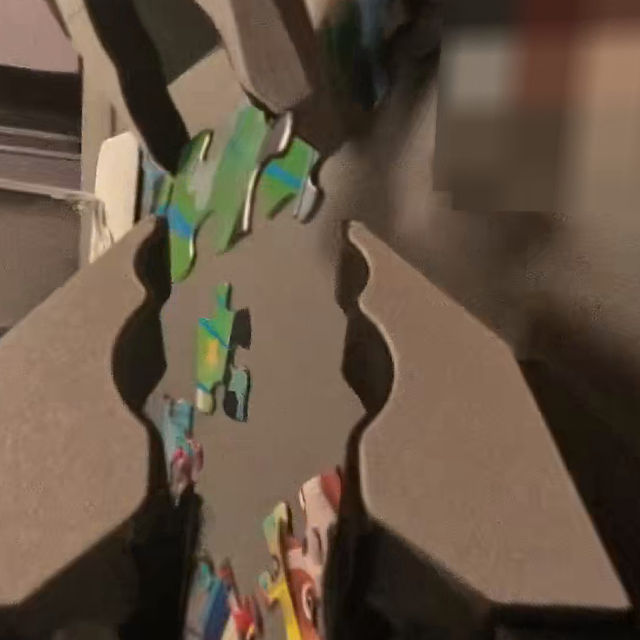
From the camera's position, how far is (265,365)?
242mm

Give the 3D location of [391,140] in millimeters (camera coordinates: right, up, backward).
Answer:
(18, 49, -177)

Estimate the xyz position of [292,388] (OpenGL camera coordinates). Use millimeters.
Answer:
(-11, -23, -224)

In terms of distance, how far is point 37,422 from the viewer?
0.08 m

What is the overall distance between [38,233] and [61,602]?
4.38 m

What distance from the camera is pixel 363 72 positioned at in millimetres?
189

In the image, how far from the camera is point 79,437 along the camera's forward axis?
7.9 cm

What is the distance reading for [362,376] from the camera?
0.359 ft

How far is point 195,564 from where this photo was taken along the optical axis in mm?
304

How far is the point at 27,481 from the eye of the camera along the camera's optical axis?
7.3 centimetres

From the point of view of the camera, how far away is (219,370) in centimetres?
28.1

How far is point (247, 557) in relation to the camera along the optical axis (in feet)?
0.83

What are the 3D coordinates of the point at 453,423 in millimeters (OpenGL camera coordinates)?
(17, -13, -86)
